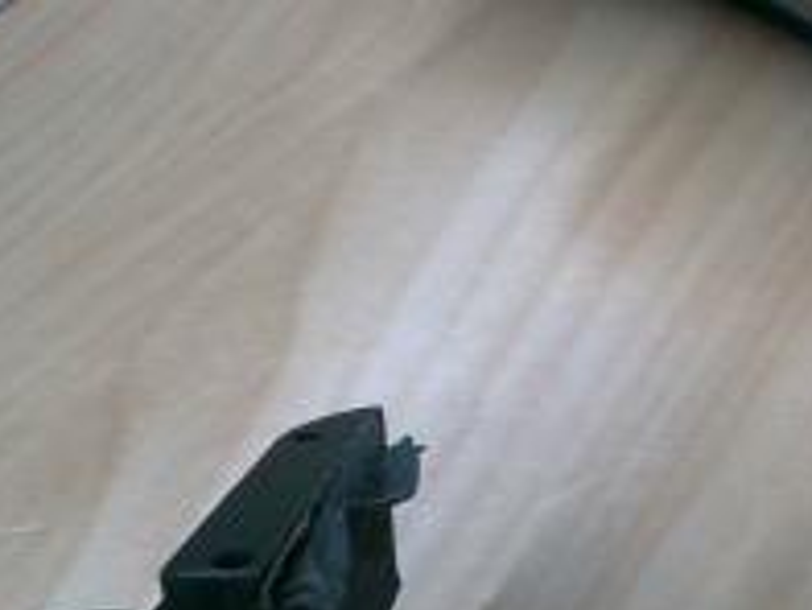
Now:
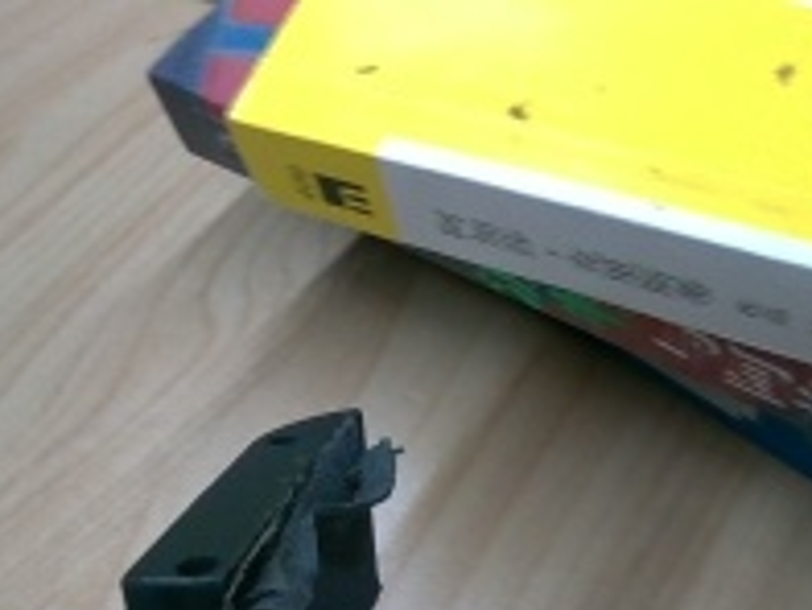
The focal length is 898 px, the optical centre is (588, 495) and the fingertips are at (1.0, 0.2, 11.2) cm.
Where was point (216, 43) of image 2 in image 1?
out of view
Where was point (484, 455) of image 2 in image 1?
[660, 128]
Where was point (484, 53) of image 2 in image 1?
out of view
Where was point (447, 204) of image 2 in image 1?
out of view
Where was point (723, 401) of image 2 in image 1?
out of view
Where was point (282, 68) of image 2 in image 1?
out of view
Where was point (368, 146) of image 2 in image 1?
out of view
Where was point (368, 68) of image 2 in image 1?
out of view
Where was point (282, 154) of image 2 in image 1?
out of view
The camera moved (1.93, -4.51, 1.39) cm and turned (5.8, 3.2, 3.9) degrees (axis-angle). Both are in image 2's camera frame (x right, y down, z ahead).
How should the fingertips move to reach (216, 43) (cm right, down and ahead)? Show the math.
Match in image 1: out of view, so can't triangulate
Estimated depth ≈ 13.8 cm
Right of the camera = (x - centre x) × depth / focal length = (216 - 588) × 13.8 / 898 = -5.7 cm
Down from the camera = (y - centre y) × depth / focal length = (43 - 495) × 13.8 / 898 = -6.9 cm
Offset = (right, down, depth) - fingertips = (-5.7, -6.9, 13.8) - (1.0, 0.2, 11.2) = (-6.7, -7.1, 2.6) cm
Between the fingers? no
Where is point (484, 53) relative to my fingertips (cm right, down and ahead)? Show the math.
Match in image 1: out of view, so can't triangulate
Estimated depth ≈ 12.3 cm
Right of the camera = (x - centre x) × depth / focal length = (484 - 588) × 12.3 / 898 = -1.4 cm
Down from the camera = (y - centre y) × depth / focal length = (53 - 495) × 12.3 / 898 = -6.1 cm
Offset = (right, down, depth) - fingertips = (-1.4, -6.1, 12.3) - (1.0, 0.2, 11.2) = (-2.4, -6.3, 1.1) cm
Between the fingers? no
